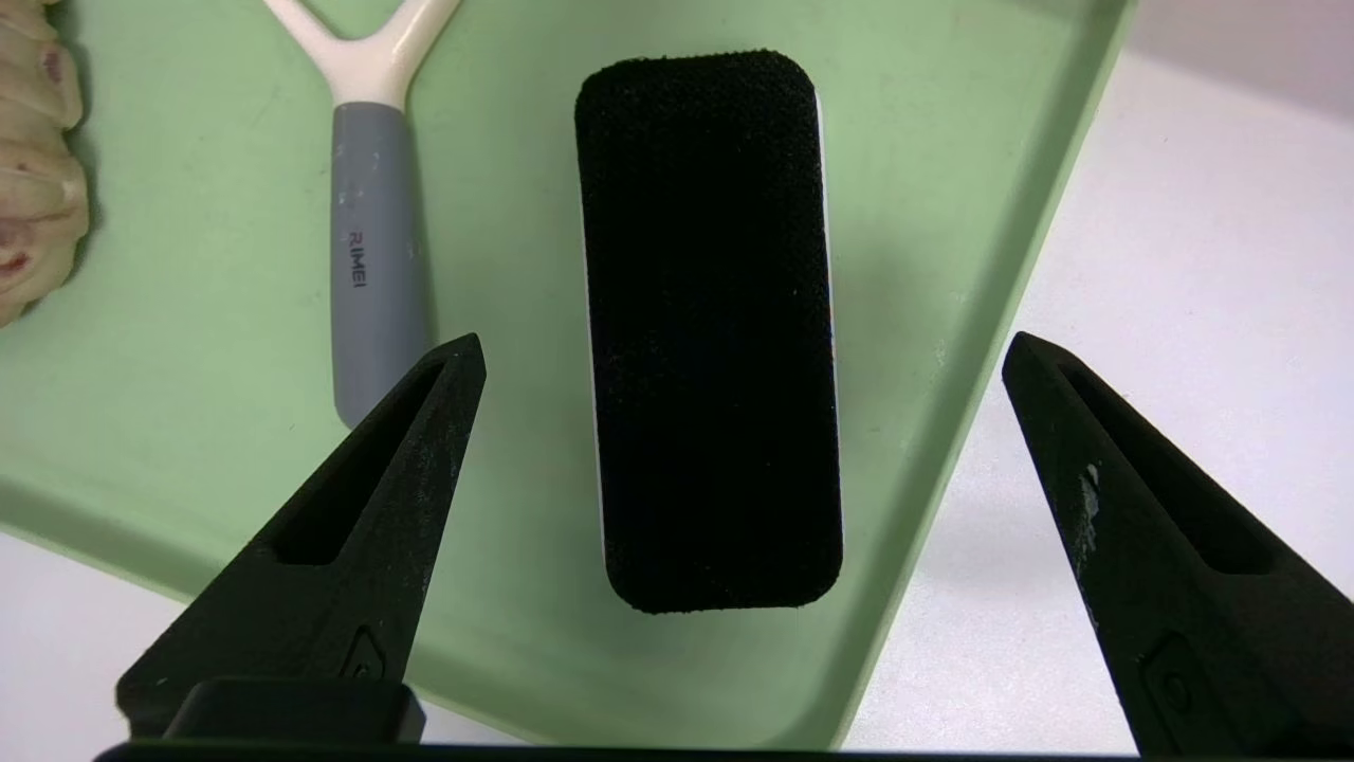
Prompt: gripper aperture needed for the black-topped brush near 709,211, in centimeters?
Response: 5.5 cm

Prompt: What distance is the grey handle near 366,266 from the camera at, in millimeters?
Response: 168 mm

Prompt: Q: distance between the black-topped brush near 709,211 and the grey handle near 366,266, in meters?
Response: 0.085 m

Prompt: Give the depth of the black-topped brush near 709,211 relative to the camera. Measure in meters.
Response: 0.157 m

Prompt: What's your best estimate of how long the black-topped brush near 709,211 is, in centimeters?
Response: 12.7 cm

